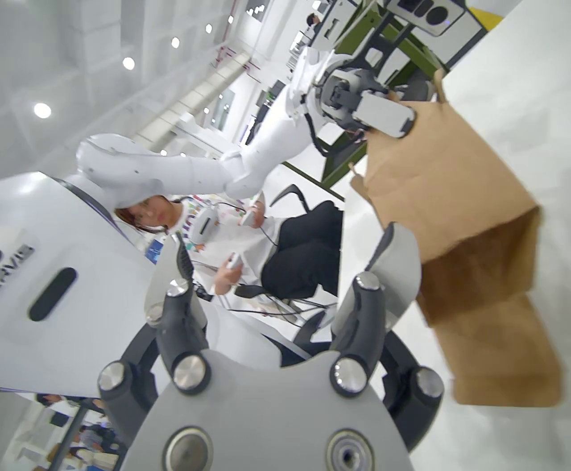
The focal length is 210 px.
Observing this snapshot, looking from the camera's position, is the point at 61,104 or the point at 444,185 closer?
the point at 444,185

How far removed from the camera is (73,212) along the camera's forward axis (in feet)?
0.93

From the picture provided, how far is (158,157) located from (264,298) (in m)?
0.71

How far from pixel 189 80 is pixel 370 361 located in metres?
6.43

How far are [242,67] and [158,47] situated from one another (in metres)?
2.13

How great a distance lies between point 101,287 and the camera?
28.0cm

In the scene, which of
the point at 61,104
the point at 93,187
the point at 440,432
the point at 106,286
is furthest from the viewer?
the point at 61,104

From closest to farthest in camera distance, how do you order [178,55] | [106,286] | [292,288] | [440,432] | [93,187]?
[440,432], [106,286], [93,187], [292,288], [178,55]

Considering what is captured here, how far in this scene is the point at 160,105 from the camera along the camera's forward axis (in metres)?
4.75

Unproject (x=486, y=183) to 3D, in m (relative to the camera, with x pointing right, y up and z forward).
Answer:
(0.105, 0.018, 0.104)

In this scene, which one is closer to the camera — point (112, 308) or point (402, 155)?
point (402, 155)

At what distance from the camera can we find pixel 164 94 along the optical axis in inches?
185.00

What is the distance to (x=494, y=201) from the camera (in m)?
0.10

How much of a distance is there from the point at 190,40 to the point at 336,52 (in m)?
5.57

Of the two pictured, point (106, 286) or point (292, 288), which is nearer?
point (106, 286)

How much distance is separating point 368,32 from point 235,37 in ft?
20.97

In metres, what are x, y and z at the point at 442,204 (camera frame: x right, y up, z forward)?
(0.095, 0.009, 0.123)

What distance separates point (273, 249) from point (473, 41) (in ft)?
4.41

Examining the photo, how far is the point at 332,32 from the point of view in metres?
1.10

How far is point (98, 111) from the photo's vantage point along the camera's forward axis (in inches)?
147.72

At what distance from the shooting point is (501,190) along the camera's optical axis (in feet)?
0.32

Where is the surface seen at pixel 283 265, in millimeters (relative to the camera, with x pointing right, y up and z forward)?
(3, -161, 758)

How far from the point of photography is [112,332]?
283 millimetres
